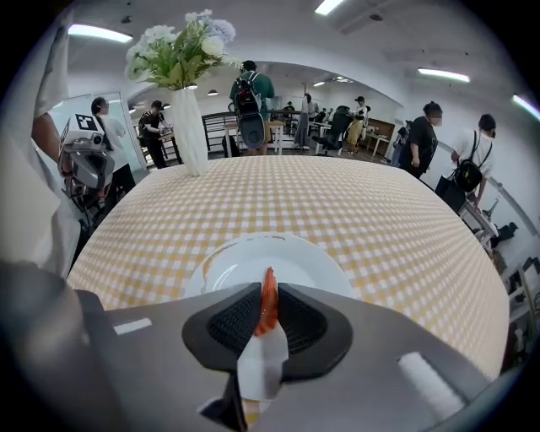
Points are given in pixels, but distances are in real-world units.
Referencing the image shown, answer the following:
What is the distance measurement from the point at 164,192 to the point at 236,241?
0.249 m

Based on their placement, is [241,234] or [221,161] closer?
[241,234]

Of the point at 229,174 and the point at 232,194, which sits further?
the point at 229,174

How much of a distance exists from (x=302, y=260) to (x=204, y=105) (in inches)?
181.17

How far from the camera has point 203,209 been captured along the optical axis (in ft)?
0.647

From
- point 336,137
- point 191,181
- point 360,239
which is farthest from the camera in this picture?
point 336,137

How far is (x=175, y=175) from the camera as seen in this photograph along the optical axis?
324 millimetres

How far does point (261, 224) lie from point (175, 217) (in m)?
0.146

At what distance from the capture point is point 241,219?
0.180m

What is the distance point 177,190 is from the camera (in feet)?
0.825

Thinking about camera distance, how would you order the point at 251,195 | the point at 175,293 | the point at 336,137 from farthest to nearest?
the point at 336,137 → the point at 251,195 → the point at 175,293

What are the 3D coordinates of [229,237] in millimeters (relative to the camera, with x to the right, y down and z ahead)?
(-52, 25, 155)

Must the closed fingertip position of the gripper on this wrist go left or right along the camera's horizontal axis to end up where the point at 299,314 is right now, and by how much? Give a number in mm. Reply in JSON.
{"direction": "right", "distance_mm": 27}

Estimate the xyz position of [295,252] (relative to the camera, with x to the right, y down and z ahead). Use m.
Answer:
(0.027, 0.038, 0.133)

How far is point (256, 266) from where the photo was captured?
0.124 meters

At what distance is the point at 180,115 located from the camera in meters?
0.199

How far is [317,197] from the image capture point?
0.229 metres

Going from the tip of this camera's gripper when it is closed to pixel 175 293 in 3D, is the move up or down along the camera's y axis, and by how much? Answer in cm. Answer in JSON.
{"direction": "down", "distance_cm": 2.3}

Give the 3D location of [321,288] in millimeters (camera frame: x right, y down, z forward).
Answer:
(48, 66, 106)

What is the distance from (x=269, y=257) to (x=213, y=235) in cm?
7.9

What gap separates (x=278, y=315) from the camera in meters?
0.088

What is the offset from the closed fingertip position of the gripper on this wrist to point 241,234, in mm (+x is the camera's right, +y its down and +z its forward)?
(-29, -32, 53)

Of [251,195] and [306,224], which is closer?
[306,224]

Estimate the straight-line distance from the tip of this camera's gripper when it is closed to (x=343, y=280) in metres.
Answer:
0.081

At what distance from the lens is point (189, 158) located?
26.5cm

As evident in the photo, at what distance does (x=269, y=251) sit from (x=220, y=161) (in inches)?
14.64

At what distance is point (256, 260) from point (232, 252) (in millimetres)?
27
